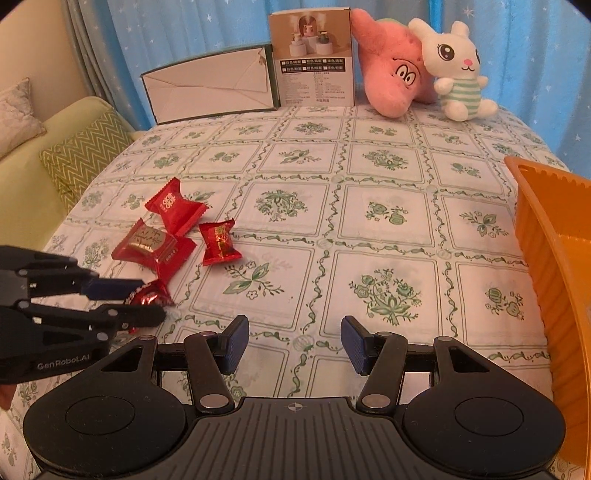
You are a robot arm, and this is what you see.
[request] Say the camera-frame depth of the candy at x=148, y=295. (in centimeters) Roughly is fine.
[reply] 20 cm.
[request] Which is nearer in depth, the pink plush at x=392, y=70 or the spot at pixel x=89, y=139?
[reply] The pink plush at x=392, y=70.
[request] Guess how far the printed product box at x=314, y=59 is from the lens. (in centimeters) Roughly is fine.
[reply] 38 cm.
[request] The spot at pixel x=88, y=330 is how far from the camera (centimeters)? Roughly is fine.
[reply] 12 cm.
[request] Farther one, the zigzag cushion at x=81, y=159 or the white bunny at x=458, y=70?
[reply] The zigzag cushion.
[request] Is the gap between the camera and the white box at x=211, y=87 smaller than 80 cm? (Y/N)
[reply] Y.
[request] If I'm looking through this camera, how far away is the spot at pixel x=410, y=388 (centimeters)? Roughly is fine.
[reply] 14 cm.
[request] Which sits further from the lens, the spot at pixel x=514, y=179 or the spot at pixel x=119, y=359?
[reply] The spot at pixel x=514, y=179.
